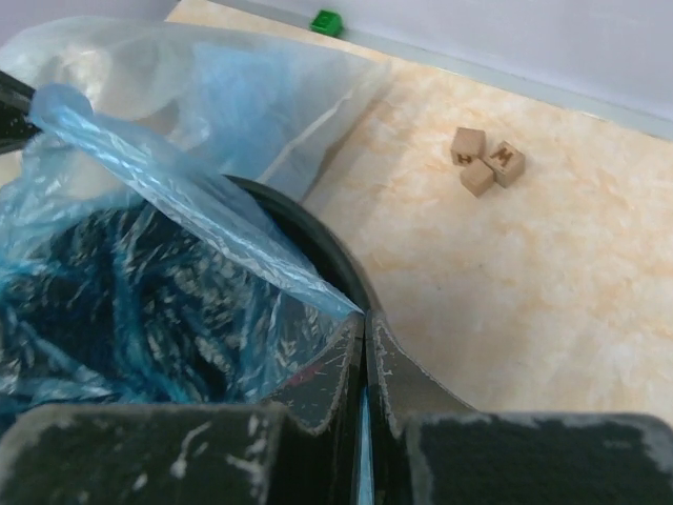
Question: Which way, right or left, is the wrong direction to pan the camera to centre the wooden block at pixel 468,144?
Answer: left

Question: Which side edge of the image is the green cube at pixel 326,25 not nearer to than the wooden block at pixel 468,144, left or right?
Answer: right

